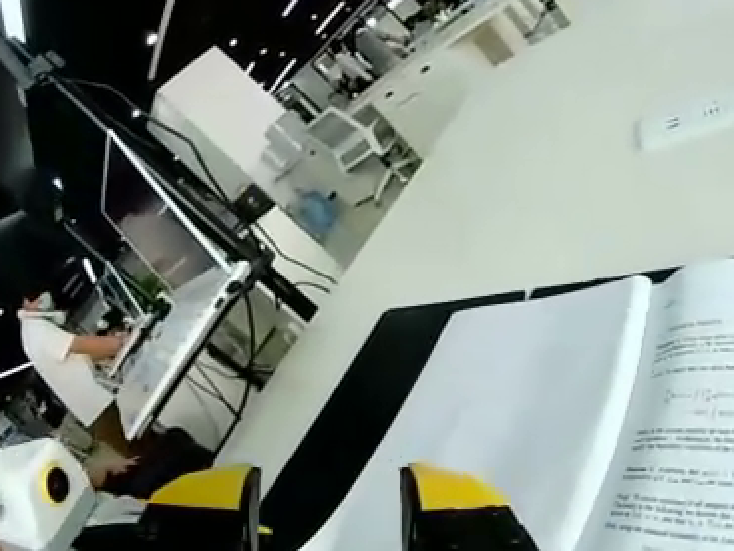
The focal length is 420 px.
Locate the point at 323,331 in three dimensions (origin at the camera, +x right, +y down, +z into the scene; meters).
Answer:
(-0.056, 0.073, 0.541)

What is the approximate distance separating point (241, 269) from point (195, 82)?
14.862 ft

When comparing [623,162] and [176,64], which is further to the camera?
[176,64]

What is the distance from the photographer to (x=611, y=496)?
14.3cm

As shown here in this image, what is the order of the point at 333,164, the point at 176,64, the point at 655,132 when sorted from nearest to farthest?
the point at 655,132 < the point at 333,164 < the point at 176,64

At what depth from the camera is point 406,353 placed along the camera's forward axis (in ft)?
1.205

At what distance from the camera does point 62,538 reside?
16.2cm

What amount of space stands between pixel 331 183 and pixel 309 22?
2719 millimetres

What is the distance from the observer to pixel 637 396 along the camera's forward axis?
0.169 meters

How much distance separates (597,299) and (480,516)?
0.648 ft

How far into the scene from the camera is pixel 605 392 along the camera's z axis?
0.610 feet

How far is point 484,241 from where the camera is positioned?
41.0 centimetres

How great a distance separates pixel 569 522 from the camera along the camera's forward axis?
14.9 centimetres

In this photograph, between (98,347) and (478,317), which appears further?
(98,347)

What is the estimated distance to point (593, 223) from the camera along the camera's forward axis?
0.301 meters

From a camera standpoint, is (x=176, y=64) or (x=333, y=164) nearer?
(x=333, y=164)

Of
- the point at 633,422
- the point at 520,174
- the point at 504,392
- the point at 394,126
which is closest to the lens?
the point at 633,422

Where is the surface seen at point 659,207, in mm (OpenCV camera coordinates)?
(216, -51, 251)

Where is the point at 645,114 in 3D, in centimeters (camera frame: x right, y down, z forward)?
(28.5, -16.2, 33.3)

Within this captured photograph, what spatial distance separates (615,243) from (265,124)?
4.529m

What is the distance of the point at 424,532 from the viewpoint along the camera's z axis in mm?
80

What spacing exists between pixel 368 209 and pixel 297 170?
0.893 m

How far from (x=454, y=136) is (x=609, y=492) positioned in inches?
27.68
